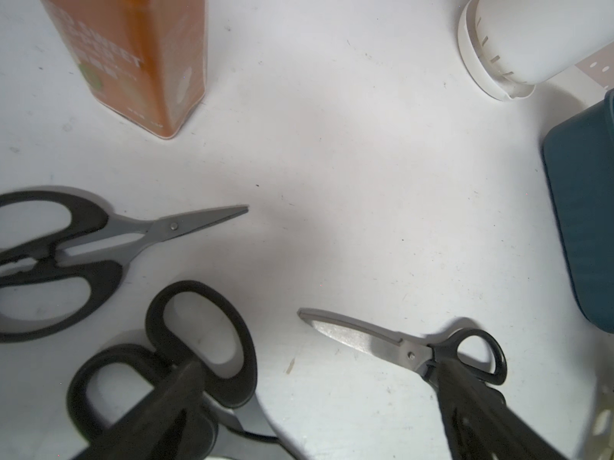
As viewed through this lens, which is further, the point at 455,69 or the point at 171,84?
the point at 455,69

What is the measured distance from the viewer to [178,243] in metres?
0.142

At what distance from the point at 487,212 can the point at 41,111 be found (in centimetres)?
32.3

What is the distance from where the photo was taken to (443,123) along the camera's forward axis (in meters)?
0.239

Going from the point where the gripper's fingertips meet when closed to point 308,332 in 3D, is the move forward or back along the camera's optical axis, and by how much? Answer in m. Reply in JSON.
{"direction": "forward", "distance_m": 0.061}

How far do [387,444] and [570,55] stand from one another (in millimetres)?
338

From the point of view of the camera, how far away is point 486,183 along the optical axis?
0.805ft

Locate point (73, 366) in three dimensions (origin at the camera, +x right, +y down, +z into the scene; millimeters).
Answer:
(-101, 56, 119)

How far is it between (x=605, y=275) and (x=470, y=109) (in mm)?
198

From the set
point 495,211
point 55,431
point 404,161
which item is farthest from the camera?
point 495,211

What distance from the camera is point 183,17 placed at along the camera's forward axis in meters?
0.098

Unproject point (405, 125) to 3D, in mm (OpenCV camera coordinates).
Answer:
(87, -86, 220)

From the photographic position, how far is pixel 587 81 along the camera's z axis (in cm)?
39.7

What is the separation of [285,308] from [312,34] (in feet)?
0.644

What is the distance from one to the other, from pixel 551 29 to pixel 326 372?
316 mm

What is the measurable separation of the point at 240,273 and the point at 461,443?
11.8cm

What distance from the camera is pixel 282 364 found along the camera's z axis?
14.8 cm

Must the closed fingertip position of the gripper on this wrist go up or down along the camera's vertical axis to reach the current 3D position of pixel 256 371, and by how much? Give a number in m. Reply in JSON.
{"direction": "down", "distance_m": 0.019}

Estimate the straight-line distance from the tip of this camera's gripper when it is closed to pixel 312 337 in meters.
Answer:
0.063

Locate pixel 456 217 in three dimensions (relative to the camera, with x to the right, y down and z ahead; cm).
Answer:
(13.2, -1.0, 22.1)

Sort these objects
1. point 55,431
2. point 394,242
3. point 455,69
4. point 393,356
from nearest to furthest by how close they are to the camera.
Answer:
point 55,431 → point 393,356 → point 394,242 → point 455,69

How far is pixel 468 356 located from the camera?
196mm

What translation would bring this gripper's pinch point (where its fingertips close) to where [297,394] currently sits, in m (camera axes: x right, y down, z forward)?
(-0.011, 0.038, 0.052)

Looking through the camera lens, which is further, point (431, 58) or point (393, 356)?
point (431, 58)

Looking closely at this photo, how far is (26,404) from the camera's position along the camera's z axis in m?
0.112

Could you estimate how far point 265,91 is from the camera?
0.178 meters

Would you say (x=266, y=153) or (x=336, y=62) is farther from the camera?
(x=336, y=62)
